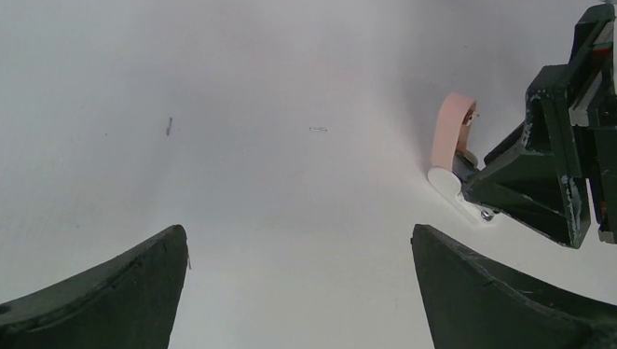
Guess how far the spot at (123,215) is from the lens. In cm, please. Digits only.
23.8

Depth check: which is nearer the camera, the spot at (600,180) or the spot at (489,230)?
spot at (600,180)

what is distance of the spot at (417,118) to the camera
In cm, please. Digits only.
31.3

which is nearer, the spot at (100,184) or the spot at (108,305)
spot at (108,305)

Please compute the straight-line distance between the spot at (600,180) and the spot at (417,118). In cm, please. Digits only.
14.4

